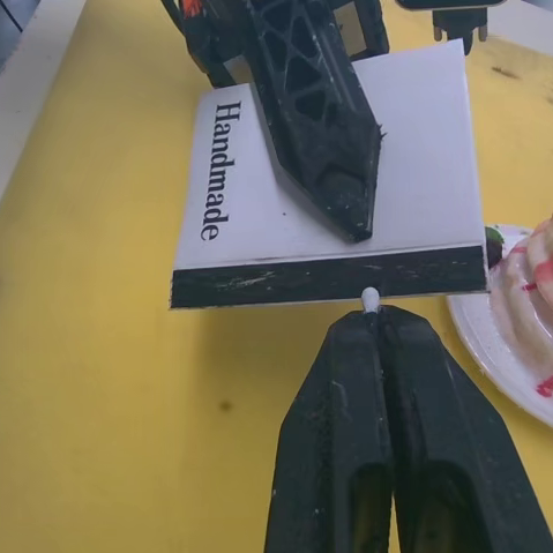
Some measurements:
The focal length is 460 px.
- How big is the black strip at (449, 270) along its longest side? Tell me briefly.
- The length of the black strip at (449, 270) is about 8.0 centimetres.
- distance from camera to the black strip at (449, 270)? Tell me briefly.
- Measured from the camera, the black strip at (449, 270) is 10.6 centimetres away.
